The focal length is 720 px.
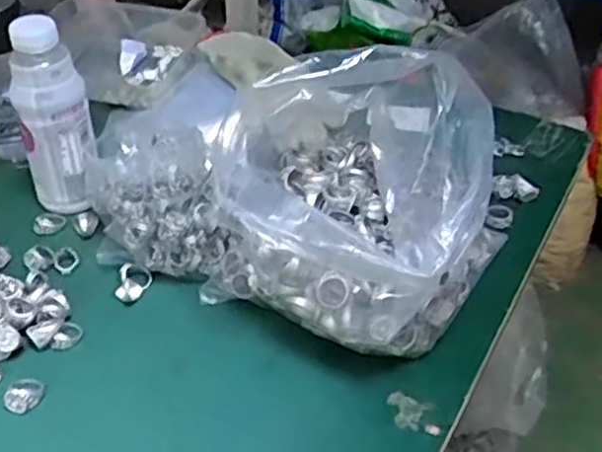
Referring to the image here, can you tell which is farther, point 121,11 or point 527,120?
point 121,11

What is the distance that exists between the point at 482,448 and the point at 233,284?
0.80 m

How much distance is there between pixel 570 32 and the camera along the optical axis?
1619 millimetres

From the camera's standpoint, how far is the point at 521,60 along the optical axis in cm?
164.3

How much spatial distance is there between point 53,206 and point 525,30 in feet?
4.34

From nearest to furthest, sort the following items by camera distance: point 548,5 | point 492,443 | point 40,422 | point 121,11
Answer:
1. point 40,422
2. point 121,11
3. point 492,443
4. point 548,5

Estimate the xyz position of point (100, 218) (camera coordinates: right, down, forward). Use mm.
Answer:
(-195, -7, 696)

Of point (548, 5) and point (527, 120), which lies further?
point (548, 5)

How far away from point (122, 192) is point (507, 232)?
1.237ft

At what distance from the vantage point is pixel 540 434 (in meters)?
1.35

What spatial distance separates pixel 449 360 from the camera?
1.993 ft

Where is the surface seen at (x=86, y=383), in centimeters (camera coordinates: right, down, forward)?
(-17.6, 12.9, 59.1)

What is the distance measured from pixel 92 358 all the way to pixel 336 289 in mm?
215

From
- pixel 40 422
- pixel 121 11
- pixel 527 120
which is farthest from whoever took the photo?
pixel 121 11

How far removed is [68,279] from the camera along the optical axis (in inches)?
25.89

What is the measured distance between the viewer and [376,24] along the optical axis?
1.78m

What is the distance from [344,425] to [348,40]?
1417 millimetres

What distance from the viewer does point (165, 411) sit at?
0.59 metres

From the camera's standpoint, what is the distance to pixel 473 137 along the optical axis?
555 mm

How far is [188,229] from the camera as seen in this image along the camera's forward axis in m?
0.65

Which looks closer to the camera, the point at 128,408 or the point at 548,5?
the point at 128,408

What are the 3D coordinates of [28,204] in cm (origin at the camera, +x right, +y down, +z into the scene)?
(-28.8, -2.2, 75.5)

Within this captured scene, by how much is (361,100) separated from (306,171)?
80 millimetres
